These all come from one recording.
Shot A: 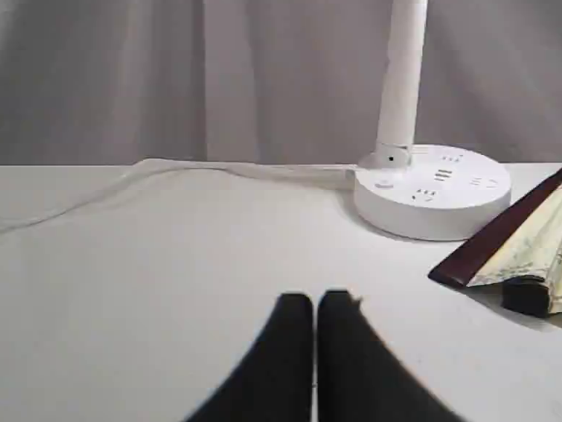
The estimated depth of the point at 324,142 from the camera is 142 centimeters.
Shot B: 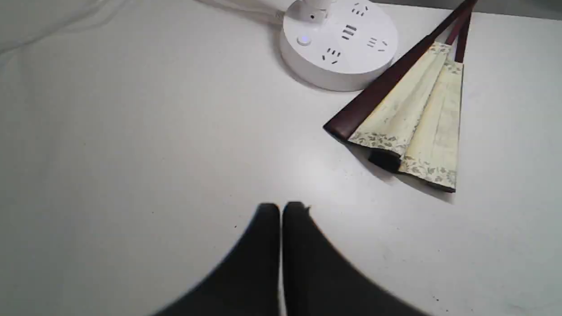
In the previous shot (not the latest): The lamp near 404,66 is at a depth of 56 centimeters.
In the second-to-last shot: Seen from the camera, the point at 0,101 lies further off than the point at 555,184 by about 87 centimeters.
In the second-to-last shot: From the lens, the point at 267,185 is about 67 centimeters away.
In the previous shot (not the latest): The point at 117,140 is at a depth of 148 centimeters.
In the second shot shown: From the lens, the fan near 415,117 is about 45 centimeters away.
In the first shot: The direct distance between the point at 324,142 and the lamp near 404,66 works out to 86 centimeters.
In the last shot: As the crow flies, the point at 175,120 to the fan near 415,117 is 26 centimeters.
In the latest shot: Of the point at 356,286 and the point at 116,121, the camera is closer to the point at 356,286.
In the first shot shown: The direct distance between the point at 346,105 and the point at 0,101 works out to 77 centimeters.
